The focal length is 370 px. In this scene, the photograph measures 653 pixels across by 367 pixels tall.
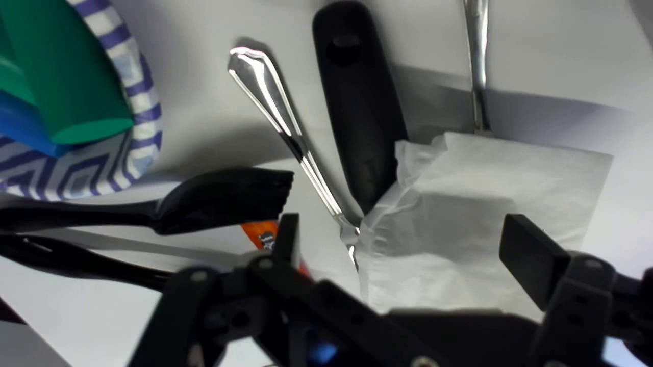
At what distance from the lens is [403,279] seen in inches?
7.50

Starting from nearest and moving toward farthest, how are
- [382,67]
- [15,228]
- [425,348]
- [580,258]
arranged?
[425,348], [580,258], [382,67], [15,228]

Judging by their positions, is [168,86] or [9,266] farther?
[9,266]

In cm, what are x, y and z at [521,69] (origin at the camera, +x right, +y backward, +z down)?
(8.2, -16.0, -4.9)

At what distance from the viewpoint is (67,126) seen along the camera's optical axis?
0.456 feet

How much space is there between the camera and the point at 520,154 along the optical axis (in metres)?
0.165

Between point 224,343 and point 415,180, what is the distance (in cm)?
10.2

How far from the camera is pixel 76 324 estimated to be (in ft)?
1.276

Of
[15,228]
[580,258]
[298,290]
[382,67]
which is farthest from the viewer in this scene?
[15,228]

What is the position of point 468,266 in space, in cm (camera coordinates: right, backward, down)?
(6.8, -18.2, 4.0)

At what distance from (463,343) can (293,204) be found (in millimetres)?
155

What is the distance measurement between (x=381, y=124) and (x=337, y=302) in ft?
0.296

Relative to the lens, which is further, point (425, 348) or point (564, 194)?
point (564, 194)

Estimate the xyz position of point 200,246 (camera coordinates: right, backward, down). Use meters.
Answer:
(-0.092, -0.267, 0.044)

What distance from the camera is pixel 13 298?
1.189 feet

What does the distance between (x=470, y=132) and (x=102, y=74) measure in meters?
0.160

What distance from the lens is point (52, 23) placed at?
5.31 inches

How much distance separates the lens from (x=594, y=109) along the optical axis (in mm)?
170

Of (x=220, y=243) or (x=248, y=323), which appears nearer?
(x=248, y=323)

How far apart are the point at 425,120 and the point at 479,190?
0.042 metres

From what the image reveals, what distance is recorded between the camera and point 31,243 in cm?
26.1

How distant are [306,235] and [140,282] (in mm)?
124

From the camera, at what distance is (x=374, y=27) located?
0.146 m
